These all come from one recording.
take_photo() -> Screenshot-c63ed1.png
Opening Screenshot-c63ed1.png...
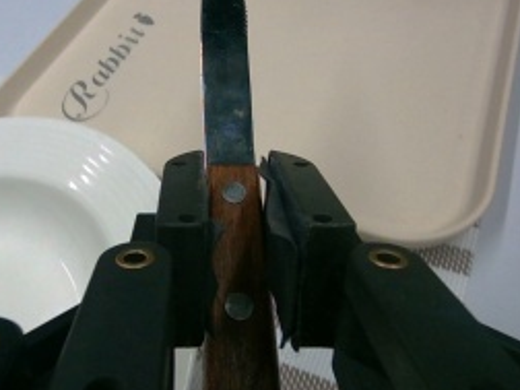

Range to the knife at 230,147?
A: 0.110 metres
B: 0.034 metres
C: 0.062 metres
A
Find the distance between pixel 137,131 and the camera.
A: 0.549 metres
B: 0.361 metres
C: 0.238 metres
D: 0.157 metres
C
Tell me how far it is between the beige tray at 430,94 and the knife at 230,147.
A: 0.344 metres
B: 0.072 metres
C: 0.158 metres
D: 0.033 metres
C
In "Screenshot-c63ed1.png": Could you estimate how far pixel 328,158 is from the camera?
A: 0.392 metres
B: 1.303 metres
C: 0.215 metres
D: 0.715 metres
C
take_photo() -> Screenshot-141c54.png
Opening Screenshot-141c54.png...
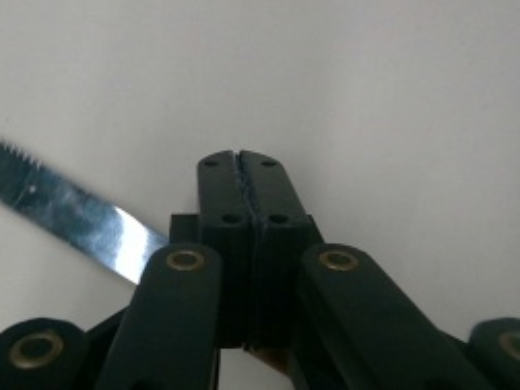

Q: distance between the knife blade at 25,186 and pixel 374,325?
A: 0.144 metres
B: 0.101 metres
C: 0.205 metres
B
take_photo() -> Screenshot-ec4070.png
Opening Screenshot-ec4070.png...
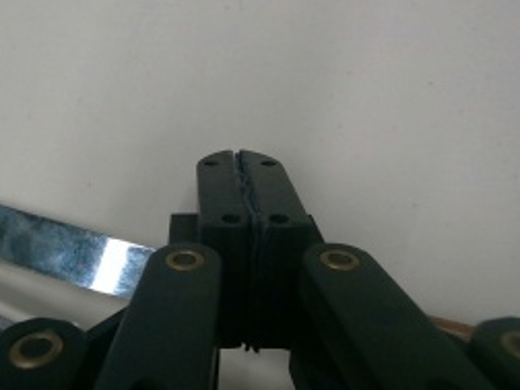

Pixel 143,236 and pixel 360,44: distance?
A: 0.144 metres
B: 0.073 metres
B
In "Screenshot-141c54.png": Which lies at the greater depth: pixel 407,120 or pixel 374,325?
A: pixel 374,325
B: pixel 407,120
B
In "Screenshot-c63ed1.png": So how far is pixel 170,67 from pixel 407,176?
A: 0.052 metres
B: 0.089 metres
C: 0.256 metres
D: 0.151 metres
D
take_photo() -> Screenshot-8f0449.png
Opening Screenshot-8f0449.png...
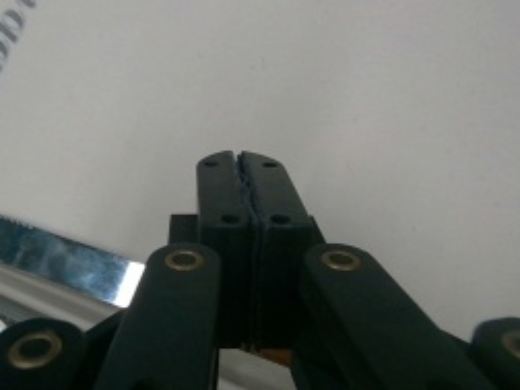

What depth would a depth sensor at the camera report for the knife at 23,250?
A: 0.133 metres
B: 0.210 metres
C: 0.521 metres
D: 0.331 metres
A
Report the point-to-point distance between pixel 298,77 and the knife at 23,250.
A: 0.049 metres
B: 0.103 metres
B
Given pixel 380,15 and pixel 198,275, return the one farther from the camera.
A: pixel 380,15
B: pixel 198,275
A
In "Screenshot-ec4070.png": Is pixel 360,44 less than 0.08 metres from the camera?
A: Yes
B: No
B
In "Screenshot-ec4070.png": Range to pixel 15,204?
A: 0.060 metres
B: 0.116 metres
B
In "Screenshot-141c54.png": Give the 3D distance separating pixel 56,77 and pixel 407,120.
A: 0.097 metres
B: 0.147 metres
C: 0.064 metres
A
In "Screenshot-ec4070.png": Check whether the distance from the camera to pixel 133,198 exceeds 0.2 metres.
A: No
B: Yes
A
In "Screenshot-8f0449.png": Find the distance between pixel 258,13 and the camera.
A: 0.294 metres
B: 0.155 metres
B
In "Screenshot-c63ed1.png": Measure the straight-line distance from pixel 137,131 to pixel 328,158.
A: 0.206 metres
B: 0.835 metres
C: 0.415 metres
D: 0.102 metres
D
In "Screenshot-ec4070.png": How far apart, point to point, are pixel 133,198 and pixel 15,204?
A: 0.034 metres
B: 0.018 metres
A
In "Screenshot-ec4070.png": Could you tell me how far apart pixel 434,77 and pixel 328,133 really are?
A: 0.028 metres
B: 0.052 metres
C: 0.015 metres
A
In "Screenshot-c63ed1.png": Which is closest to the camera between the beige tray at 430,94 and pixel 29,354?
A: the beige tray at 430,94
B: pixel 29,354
B
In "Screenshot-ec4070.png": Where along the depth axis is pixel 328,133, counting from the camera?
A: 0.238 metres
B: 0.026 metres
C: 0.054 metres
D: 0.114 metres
D
